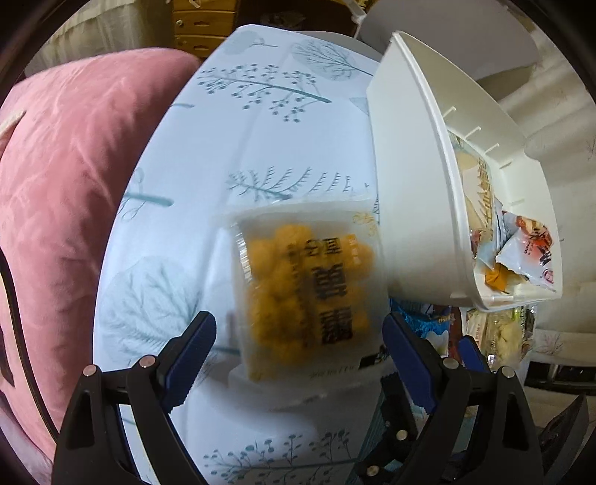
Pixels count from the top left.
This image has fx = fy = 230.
the surface at column 307, row 215 range from camera: 120 millimeters
depth of the surface at column 424, row 325: 138 millimeters
distant one of the surface at column 282, row 67, the surface at column 244, row 320: The surface at column 282, row 67
viewer distance to the surface at column 490, row 239: 177 millimeters
direct distance the surface at column 282, row 67–the surface at column 236, row 75: 50 millimeters
nearer to lens (the surface at column 338, row 90 / the surface at column 236, row 75): The surface at column 236, row 75
distance between the surface at column 424, row 325 and the surface at column 307, row 215: 112 millimeters
